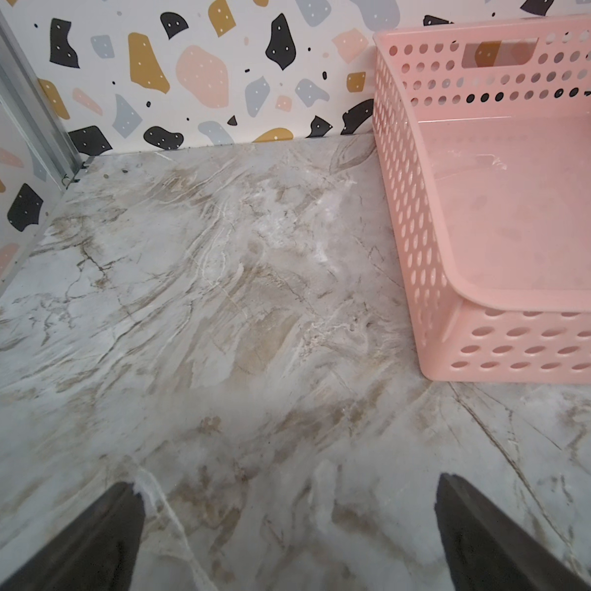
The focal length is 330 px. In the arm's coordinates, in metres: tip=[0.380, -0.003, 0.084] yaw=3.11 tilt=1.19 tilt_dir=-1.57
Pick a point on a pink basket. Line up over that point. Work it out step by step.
Pink basket: at (572, 138)
Where the gripper would land: (301, 538)
Error right in the picture ≈ 0.277 m
Error up in the picture ≈ 0.308 m
Picture right, in the arm's axes = (cos(yaw), sin(yaw)) = (cos(3.11), sin(3.11)) = (-1.000, 0.032)
Picture up, in the arm's axes = (-sin(yaw), cos(yaw)) = (-0.032, -1.000)
Move = error right · picture right + error up · picture up = 0.277 · (-1.000, 0.032) + 0.308 · (-0.032, -1.000) = (-0.287, -0.299) m
Goal = tip + move = (0.380, -0.003) + (-0.287, -0.299) = (0.093, -0.302) m
Distance to move = √((-0.287)² + (-0.299)²) = 0.414 m
Lined up before moving (within 0.02 m)? 0.414 ≥ 0.02, so no
